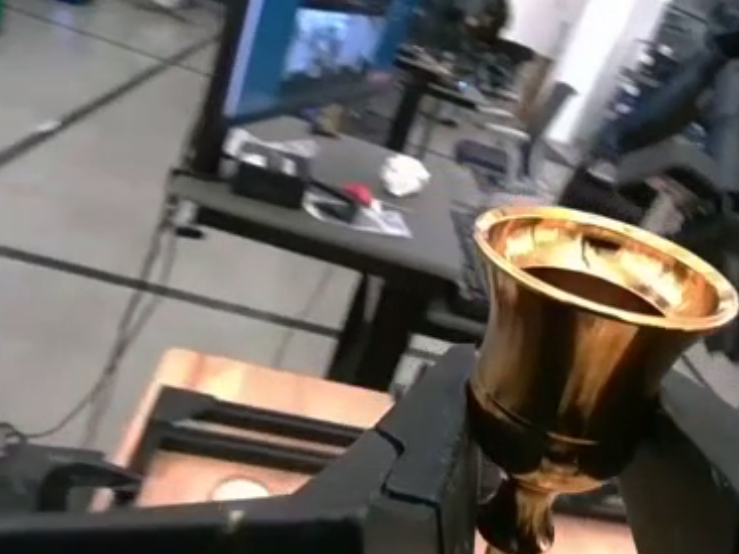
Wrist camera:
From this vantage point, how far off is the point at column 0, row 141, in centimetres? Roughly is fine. about 309cm
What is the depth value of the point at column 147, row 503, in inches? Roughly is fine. about 26in
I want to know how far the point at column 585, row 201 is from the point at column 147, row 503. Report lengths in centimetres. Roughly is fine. about 50cm
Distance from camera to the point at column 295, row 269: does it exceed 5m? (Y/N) N
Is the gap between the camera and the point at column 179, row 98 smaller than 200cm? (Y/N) N
